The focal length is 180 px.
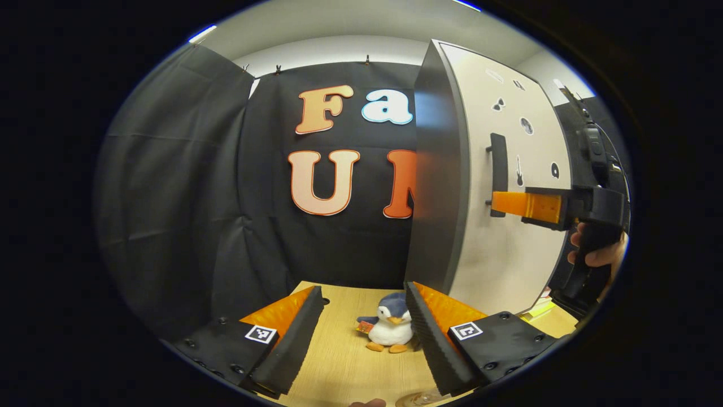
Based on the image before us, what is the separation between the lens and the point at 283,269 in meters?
0.836

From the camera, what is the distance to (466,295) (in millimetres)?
251

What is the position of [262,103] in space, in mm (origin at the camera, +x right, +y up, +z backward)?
(-527, 632, -722)

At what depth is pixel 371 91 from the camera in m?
0.717

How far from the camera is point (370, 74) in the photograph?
71.2 centimetres

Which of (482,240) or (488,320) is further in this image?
(482,240)

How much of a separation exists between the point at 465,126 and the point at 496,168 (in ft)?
0.307

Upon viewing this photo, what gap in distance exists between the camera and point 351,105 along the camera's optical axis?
2.371 ft

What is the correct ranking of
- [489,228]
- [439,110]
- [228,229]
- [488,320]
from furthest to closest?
1. [228,229]
2. [439,110]
3. [489,228]
4. [488,320]

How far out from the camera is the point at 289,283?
33.23 inches

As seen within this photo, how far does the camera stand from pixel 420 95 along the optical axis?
452 mm

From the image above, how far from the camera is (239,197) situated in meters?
0.723

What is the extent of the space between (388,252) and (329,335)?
448 millimetres

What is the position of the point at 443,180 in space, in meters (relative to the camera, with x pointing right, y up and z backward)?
(0.162, 0.058, -0.324)

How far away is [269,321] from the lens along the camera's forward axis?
7.8 cm

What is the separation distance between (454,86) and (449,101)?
0.123 feet

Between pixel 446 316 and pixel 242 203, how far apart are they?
0.896m

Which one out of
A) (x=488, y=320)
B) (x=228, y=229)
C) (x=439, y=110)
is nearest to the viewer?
(x=488, y=320)

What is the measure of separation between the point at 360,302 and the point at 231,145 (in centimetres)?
97.6

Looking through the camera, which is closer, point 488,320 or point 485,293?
point 488,320

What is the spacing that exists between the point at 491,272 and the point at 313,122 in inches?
34.55

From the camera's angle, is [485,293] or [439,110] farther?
[439,110]

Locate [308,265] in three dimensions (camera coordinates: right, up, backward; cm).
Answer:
(-24.3, -31.7, -78.7)
